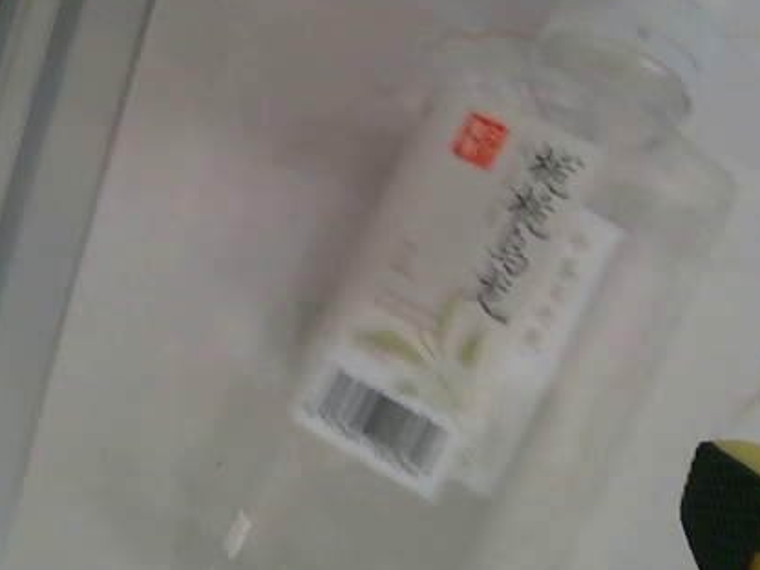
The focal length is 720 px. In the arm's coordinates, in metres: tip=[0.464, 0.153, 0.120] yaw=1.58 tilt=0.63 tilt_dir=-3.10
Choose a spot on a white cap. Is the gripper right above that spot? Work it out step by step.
White cap: at (634, 30)
Going straight down, the gripper lands at: (335, 434)
Offset right in the picture ≈ 0.068 m
Offset up in the picture ≈ 0.085 m
Picture right, in the arm's axes = (cos(yaw), sin(yaw)) = (cos(1.58), sin(1.58)) = (-0.009, 1.000)
Picture up, in the arm's axes = (-sin(yaw), cos(yaw)) = (-1.000, -0.009)
Move = offset right × picture right + offset up × picture up = 0.068 × (-0.009, 1.000) + 0.085 × (-1.000, -0.009) = (-0.086, 0.067) m
Target = tip + move = (0.464, 0.153) + (-0.086, 0.067) = (0.378, 0.220) m
Distance to move = √((-0.086)² + 0.067²) = 0.109 m
Lined up (within 0.02 m)? 0.109 ≥ 0.02, so no
